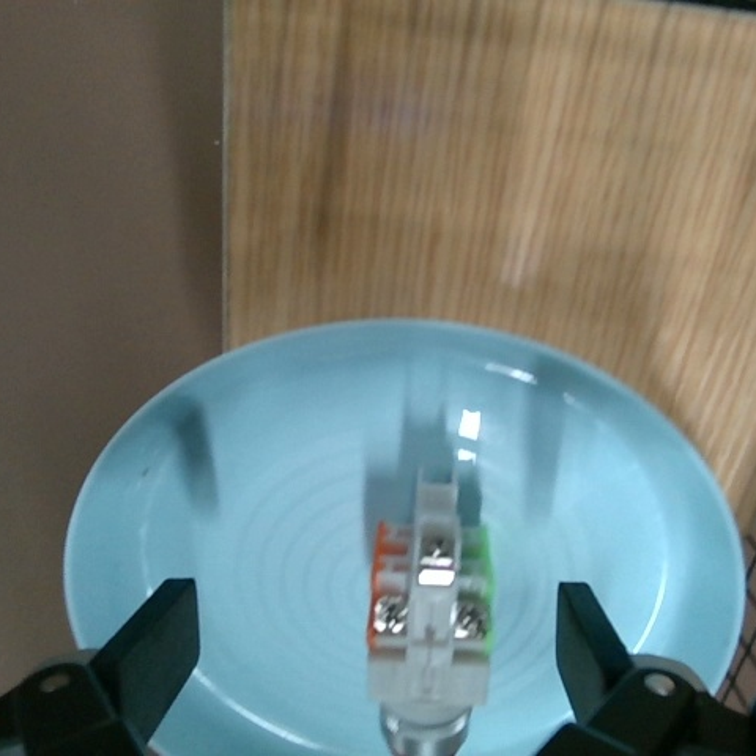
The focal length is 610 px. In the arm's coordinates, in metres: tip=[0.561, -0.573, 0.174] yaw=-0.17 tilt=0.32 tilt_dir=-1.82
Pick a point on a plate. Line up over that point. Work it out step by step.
Plate: at (145, 459)
Spot straight below the gripper: (377, 615)
Gap right in the image ≈ -0.057 m
Gap up in the image ≈ 0.046 m
Image right, in the arm's axes = (cos(yaw), sin(yaw)) = (cos(-0.17), sin(-0.17)) = (0.986, -0.169)
Image up, in the arm's axes = (-sin(yaw), cos(yaw)) = (0.169, 0.986)
Move = gap right × image right + gap up × image up = -0.057 × (0.986, -0.169) + 0.046 × (0.169, 0.986) = (-0.048, 0.055) m
New position = tip + move = (0.561, -0.573) + (-0.048, 0.055) = (0.513, -0.518) m
Distance to move = √((-0.048)² + 0.055²) = 0.073 m
Lined up before moving (within 0.02 m)? 0.073 ≥ 0.02, so no
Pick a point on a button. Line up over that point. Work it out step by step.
Button: at (427, 608)
Spot straight below the gripper: (377, 615)
Gap right in the image ≈ 0.013 m
Gap up in the image ≈ 0.017 m
Image right, in the arm's axes = (cos(yaw), sin(yaw)) = (cos(-0.17), sin(-0.17)) = (0.986, -0.169)
Image up, in the arm's axes = (-sin(yaw), cos(yaw)) = (0.169, 0.986)
Move = gap right × image right + gap up × image up = 0.013 × (0.986, -0.169) + 0.017 × (0.169, 0.986) = (0.016, 0.015) m
New position = tip + move = (0.561, -0.573) + (0.016, 0.015) = (0.577, -0.558) m
Distance to move = √(0.016² + 0.015²) = 0.022 m
Lined up before moving (within 0.02 m)? 0.022 ≥ 0.02, so no
